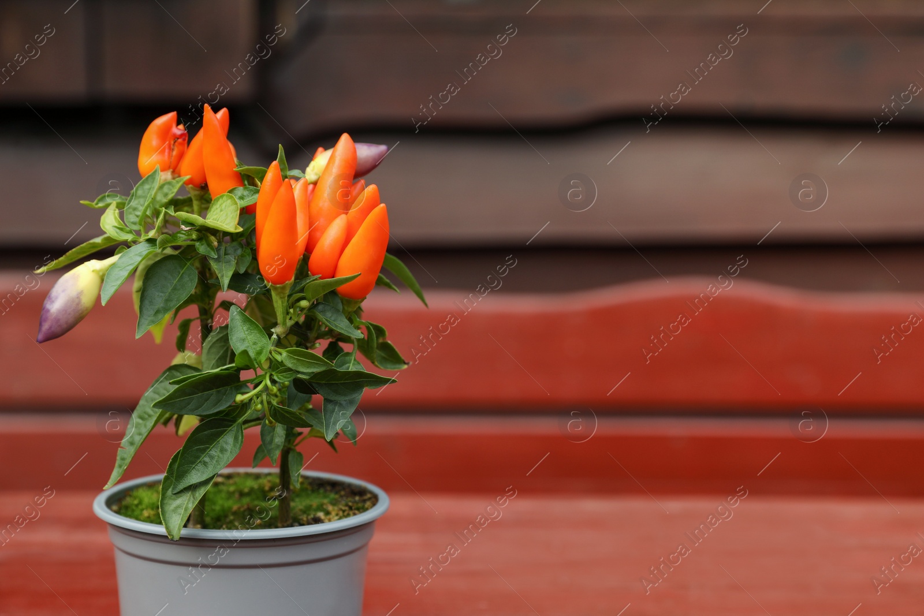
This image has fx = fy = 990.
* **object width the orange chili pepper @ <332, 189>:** 0.014 m
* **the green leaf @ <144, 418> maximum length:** 0.058 m
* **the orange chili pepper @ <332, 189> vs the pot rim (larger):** The pot rim
